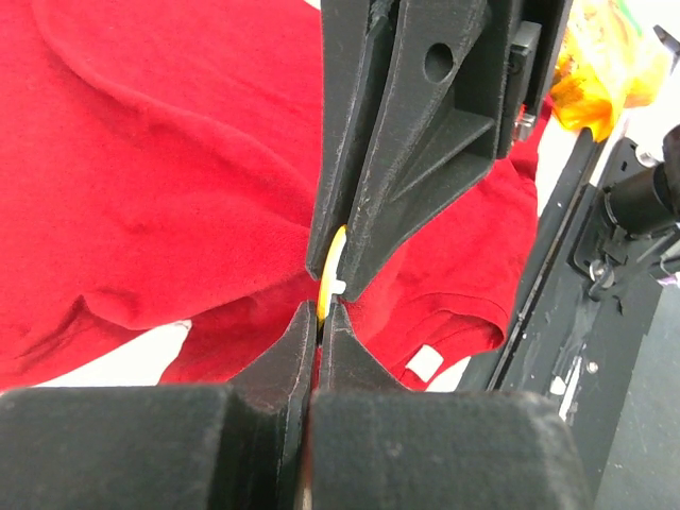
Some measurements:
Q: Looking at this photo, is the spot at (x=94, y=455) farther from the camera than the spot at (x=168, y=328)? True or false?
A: False.
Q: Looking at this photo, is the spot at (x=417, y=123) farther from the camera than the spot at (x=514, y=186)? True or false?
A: False.
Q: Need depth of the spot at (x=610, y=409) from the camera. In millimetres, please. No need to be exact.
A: 391
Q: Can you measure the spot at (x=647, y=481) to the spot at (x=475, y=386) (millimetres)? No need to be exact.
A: 192
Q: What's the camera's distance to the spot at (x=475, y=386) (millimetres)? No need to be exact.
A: 363
